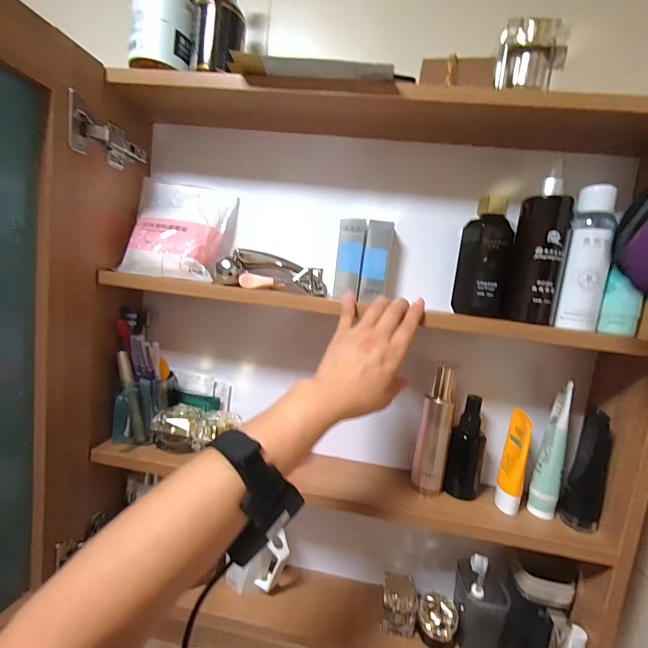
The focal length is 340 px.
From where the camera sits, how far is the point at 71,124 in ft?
1.217

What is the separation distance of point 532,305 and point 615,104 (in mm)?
212

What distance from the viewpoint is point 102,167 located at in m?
0.420

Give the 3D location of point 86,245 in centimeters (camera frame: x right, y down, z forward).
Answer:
(-28.6, -9.4, 40.6)

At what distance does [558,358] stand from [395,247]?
0.904 ft

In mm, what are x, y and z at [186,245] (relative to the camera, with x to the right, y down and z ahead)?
(-185, -105, 453)

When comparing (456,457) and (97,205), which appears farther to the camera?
(456,457)

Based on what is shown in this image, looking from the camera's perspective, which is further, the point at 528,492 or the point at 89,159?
the point at 528,492

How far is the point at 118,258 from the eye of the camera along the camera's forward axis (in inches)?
18.17

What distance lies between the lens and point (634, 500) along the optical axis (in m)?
0.376

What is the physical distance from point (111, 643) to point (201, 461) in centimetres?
9.6

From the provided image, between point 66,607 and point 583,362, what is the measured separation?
0.576 meters

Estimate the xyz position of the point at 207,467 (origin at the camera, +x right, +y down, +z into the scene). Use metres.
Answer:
(-0.082, 0.100, 0.236)

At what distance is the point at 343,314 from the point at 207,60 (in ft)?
1.168

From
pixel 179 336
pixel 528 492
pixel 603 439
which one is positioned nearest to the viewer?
pixel 603 439

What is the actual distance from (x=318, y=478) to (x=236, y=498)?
0.249 metres

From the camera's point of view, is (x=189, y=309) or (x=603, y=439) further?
(x=189, y=309)

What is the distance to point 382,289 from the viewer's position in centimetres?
45.4

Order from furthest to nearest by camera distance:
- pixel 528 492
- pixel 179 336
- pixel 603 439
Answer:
pixel 179 336, pixel 528 492, pixel 603 439

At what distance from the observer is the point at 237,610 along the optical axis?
0.477 m

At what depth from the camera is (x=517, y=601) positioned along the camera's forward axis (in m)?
0.445

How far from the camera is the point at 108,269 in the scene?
44.4 centimetres

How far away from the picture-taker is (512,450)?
1.432 feet
